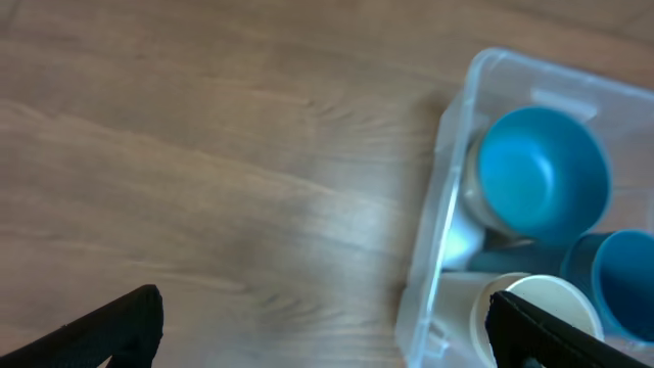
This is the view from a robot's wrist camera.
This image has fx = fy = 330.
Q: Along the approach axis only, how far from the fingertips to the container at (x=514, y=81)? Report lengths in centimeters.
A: Approximately 35.7 centimetres.
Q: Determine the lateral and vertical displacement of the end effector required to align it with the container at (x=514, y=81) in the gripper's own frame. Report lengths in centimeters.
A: Move 23.2 centimetres right and 0.7 centimetres up.
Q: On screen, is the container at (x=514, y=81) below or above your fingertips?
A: The container at (x=514, y=81) appears above the fingertips in the shot.
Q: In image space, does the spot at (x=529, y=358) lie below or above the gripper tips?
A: The spot at (x=529, y=358) appears below the gripper tips in the photo.
